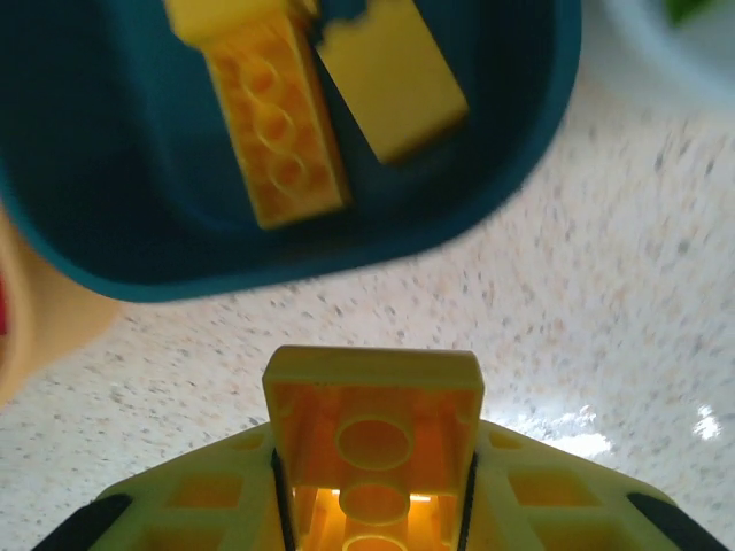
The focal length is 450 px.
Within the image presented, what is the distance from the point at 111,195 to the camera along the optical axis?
161mm

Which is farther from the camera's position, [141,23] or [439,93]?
[141,23]

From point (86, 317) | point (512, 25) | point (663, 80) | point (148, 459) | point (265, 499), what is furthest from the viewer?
point (148, 459)

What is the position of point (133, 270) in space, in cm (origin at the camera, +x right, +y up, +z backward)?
(-7.3, 0.3, -13.9)

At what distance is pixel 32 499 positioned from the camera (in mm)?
243

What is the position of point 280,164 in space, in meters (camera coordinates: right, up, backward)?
(-0.031, 0.040, -0.156)

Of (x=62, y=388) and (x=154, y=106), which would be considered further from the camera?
(x=62, y=388)

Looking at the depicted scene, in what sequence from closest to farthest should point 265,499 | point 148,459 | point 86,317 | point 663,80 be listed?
1. point 265,499
2. point 663,80
3. point 86,317
4. point 148,459

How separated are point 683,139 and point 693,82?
75mm

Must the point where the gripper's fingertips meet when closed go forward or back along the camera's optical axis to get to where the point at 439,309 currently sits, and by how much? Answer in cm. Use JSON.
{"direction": "forward", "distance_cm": 8.8}

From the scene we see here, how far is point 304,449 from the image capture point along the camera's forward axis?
7.5 centimetres

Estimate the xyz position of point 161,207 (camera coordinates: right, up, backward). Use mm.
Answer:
(-83, 29, -179)

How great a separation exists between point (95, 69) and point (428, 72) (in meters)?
0.13

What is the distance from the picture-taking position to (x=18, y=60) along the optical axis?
0.14 m

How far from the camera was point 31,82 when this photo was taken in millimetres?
142

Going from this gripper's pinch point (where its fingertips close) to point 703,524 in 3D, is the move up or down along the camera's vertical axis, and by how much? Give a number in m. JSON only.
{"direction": "down", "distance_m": 0.063}

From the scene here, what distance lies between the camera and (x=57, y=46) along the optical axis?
15.3 centimetres

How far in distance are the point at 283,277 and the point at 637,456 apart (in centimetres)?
15.9

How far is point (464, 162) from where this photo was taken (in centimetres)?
15.7

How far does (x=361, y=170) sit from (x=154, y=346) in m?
0.13

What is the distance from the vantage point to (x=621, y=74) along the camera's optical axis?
0.494ft

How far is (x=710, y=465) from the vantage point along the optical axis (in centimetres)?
17.3

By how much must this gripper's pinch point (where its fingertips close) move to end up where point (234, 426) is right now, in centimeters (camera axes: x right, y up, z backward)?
(-6.4, -3.4, -11.7)

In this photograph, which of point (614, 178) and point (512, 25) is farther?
point (614, 178)

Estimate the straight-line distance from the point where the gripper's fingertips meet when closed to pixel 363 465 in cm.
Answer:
1.5

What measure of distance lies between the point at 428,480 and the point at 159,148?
0.17 metres

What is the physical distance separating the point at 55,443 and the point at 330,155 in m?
0.21
